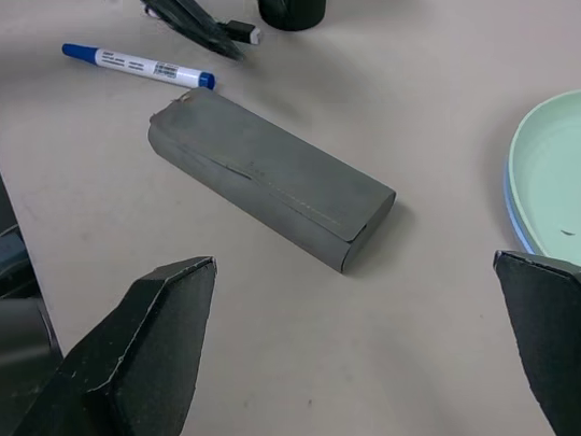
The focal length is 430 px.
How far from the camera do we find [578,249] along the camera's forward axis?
0.765 feet

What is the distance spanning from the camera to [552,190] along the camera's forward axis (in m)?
0.256

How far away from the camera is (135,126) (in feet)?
0.953

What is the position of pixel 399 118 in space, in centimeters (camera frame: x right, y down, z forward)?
(7.7, -7.0, 29.6)

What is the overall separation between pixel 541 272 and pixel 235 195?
18.6 centimetres

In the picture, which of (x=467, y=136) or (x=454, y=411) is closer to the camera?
(x=454, y=411)

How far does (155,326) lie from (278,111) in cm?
24.6

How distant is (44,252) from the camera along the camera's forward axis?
9.41 inches

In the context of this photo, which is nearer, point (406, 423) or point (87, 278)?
point (406, 423)

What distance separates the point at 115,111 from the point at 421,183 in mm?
213

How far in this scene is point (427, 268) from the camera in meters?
0.231

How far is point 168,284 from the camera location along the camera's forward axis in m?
0.079

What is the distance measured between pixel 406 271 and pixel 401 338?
0.122ft

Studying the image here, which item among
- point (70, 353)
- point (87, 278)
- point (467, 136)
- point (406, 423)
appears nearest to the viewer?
point (70, 353)

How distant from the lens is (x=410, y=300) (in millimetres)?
222

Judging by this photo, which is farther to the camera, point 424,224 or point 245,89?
point 245,89

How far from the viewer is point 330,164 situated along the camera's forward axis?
0.239m

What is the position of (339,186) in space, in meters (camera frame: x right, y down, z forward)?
(0.027, -0.017, 0.230)

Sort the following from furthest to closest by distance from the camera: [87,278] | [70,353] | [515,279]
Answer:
1. [87,278]
2. [515,279]
3. [70,353]

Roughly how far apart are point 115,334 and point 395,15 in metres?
0.376

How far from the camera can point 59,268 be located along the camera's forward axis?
0.767ft

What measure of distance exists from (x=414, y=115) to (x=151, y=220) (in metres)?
0.191

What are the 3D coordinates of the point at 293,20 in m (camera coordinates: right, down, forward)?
(0.002, -0.157, 0.337)
